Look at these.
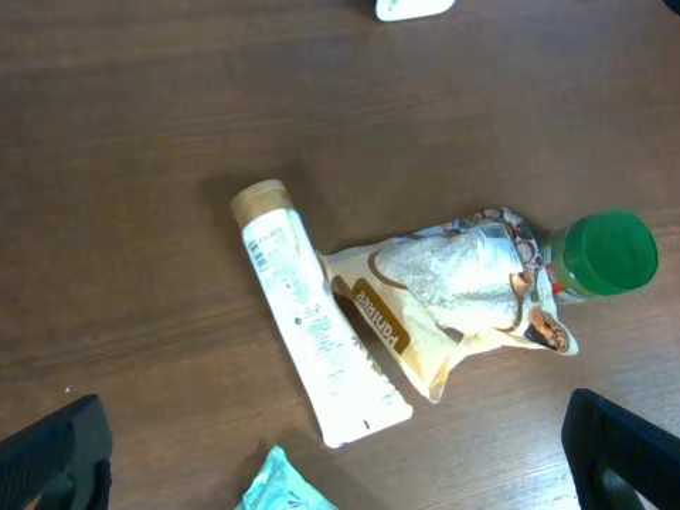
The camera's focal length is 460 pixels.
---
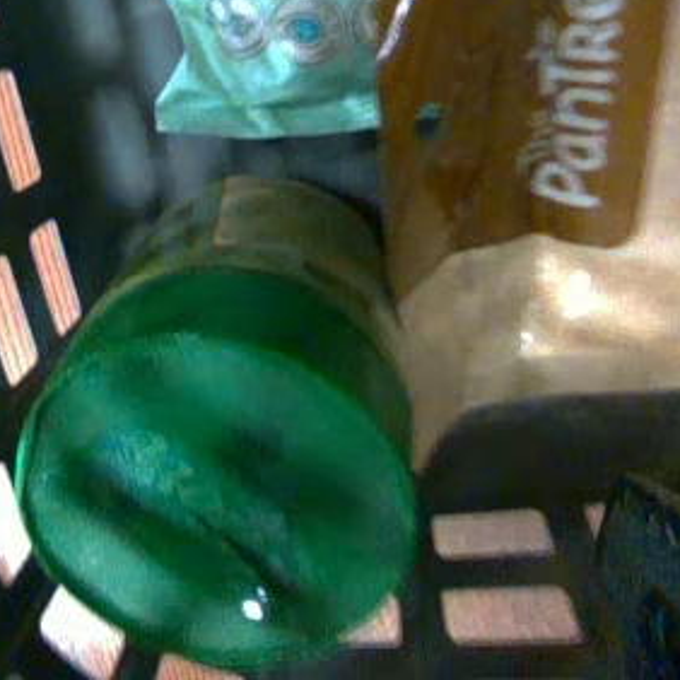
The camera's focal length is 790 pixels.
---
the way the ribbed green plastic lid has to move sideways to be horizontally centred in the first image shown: left.
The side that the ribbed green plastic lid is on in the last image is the left.
